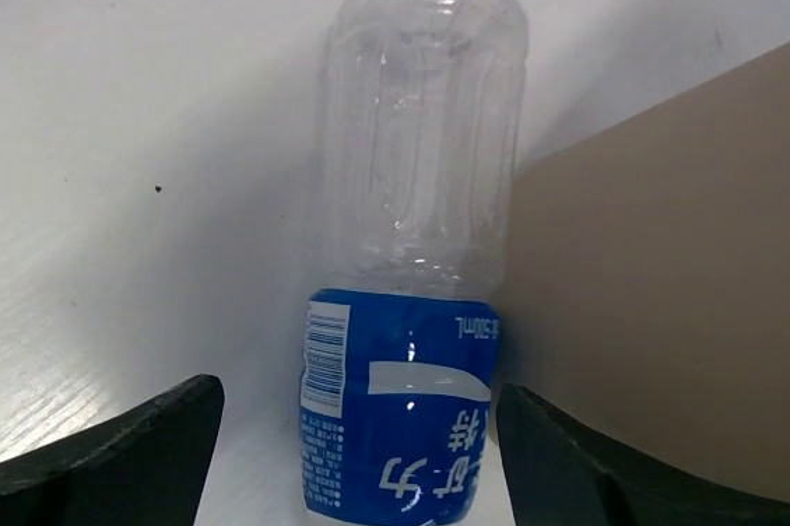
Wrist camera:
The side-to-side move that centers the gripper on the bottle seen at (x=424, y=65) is 0.023 meters to the right.
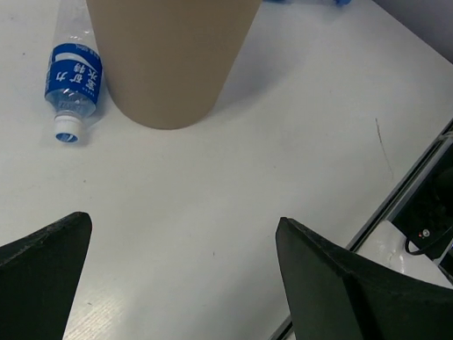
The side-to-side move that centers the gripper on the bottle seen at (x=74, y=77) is 0.141 meters to the left.
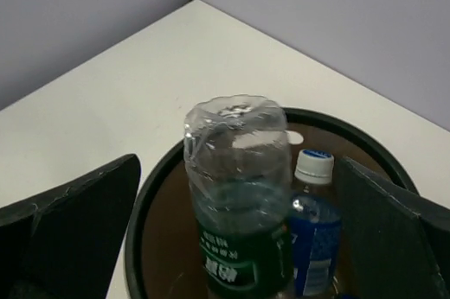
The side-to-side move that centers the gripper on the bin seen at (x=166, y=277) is 0.051 meters to the left.
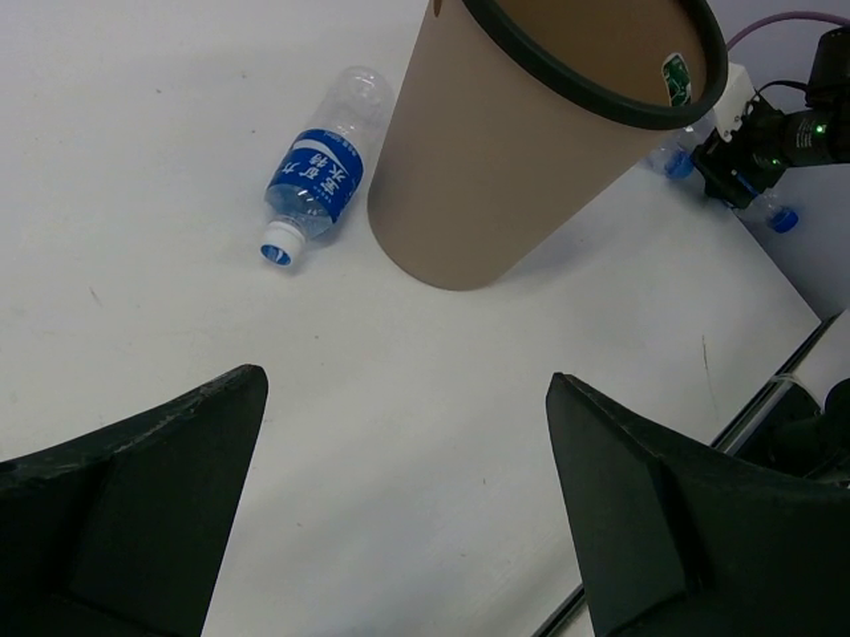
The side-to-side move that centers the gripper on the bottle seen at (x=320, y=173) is 0.079 meters to the left.
